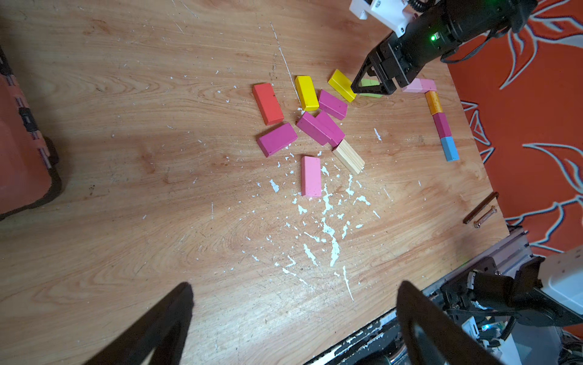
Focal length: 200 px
The horizontal offset in the image from the tool tip to the yellow block at x=339, y=81 is 8.6 centimetres right.
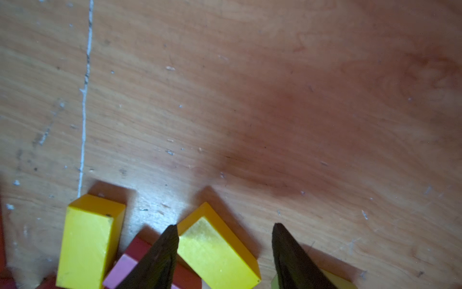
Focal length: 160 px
The horizontal offset in the image from the tool tip to the yellow block at x=212, y=250 is 1.0 centimetres left.
